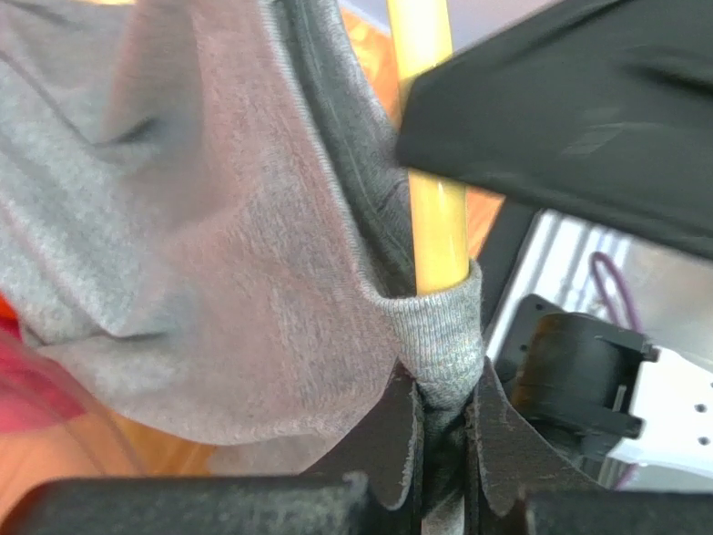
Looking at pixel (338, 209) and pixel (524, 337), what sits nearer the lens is pixel (338, 209).
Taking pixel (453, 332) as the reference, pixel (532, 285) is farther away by 0.390 m.
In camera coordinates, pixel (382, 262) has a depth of 0.144 m.
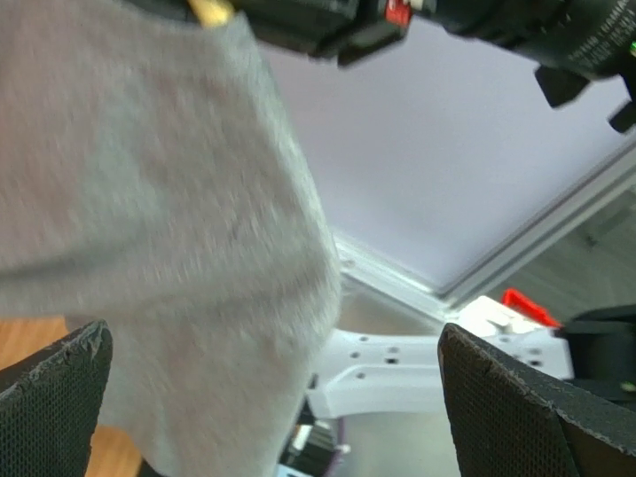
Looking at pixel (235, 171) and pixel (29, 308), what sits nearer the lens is pixel (235, 171).
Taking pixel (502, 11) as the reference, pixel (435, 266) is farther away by 0.599 m.
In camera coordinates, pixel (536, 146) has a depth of 0.644 m.
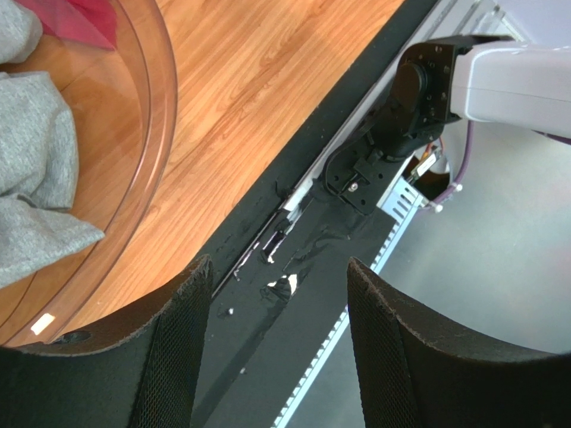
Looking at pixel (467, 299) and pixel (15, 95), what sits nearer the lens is pixel (15, 95).
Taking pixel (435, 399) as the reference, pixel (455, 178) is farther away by 0.422 m.
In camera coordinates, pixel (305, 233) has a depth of 0.407 m.
